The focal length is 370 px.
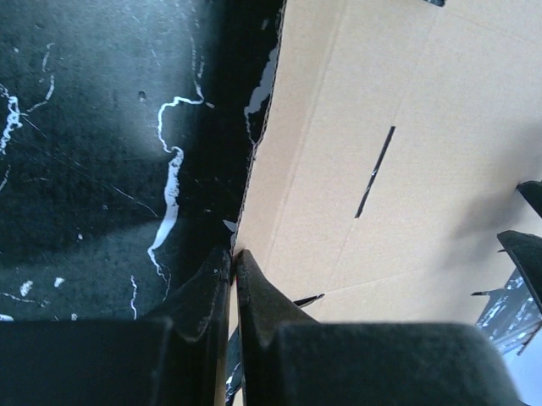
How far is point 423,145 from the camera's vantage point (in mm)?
235

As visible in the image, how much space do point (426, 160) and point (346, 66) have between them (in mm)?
104

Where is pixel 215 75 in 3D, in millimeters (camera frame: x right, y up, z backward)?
(-21, 48, -137)

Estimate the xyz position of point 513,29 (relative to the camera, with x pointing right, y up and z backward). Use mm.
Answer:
(142, 102, -227)

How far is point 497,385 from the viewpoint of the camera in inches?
1.25

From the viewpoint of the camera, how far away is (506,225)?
0.382 metres

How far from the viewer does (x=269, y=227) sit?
0.194 meters

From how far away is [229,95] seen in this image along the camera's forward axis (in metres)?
0.145

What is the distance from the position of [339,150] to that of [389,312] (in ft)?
0.649

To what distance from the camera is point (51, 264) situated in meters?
0.136

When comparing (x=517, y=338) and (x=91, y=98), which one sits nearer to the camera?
(x=91, y=98)

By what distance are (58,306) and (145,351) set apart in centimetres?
14.3

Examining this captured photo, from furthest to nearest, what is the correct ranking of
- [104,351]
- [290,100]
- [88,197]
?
[290,100] > [88,197] > [104,351]

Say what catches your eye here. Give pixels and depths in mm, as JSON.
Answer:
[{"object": "sheet", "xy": [394, 101], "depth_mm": 200}]

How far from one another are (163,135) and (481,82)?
202mm

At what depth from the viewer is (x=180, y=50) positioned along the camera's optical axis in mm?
126

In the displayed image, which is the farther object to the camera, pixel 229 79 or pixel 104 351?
pixel 229 79

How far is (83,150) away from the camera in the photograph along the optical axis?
0.123 meters
